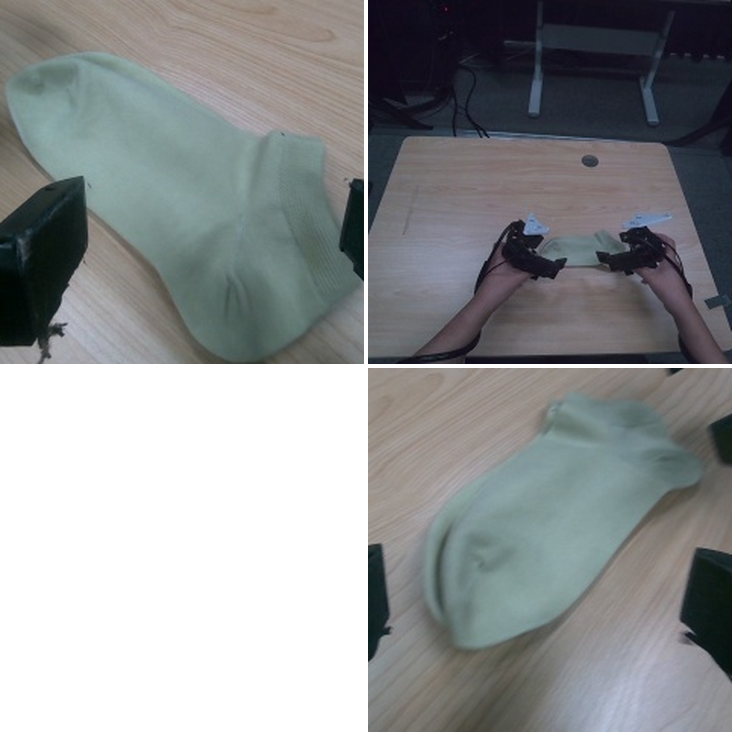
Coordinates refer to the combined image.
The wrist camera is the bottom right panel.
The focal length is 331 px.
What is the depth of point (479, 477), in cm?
18.8
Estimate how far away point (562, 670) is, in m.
0.143
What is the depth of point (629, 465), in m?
0.204
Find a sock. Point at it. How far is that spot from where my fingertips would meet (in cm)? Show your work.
Where the fingertips would meet: pixel (532, 572), depth ≈ 11.4 cm
Sock: pixel (546, 528), depth ≈ 17.2 cm
Ahead = object depth - fingertip depth = 17.2 - 11.4 = 5.8 cm
Right of the fingertips ≈ 1.2 cm
Down from the fingertips ≈ -1.9 cm
Distance = √(ahead² + right² + down²) = √(5.8² + 1.2² + (-1.9)²) = 6.2 cm
